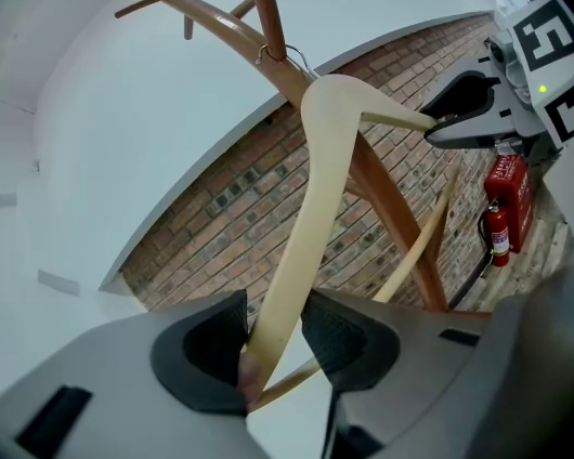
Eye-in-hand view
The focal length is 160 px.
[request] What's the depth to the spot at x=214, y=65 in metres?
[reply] ~0.330 metres
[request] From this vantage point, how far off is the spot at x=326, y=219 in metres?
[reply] ~0.090 metres
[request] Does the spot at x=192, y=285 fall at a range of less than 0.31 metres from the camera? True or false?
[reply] false
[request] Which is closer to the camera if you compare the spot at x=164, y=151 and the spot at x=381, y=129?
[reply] the spot at x=164, y=151
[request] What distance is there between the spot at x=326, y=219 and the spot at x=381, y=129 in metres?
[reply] ~0.670 metres
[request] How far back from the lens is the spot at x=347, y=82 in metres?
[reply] ~0.100 metres
